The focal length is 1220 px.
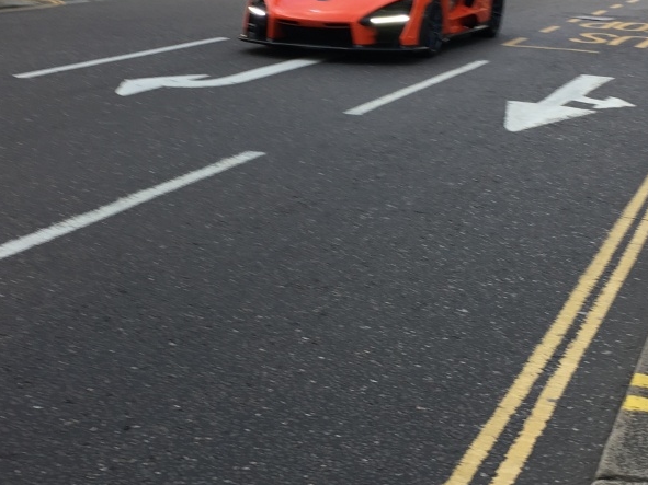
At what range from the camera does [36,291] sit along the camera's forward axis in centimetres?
522

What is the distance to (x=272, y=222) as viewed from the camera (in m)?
6.47

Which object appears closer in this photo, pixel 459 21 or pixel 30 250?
pixel 30 250

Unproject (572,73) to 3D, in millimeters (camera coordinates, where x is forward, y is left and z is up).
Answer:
(12798, -2641, 1789)

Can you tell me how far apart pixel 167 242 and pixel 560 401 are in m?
2.42

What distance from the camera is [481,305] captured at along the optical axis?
5284 mm

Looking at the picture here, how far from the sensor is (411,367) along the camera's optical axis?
4557 mm

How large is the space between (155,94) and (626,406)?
693cm

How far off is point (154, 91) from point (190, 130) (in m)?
1.85

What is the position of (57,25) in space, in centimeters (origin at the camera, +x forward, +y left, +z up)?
(1610, 350, 286)

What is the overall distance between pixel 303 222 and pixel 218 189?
2.74 ft

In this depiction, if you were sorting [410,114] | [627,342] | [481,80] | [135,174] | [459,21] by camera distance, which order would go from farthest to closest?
[459,21] → [481,80] → [410,114] → [135,174] → [627,342]

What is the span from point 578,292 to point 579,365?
92 cm

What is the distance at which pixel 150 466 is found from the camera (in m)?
3.69

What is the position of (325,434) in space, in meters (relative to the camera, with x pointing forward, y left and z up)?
(3.96, -0.01, -0.61)

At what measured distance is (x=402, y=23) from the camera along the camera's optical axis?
12828 mm

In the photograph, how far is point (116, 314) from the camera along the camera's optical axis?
4.99m

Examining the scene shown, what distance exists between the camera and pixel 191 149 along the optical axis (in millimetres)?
8198

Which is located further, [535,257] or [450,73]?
[450,73]

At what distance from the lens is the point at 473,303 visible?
5308mm

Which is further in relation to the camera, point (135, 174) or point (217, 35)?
point (217, 35)

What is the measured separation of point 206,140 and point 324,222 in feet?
7.34

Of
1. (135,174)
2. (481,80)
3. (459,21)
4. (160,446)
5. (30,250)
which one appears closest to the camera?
(160,446)
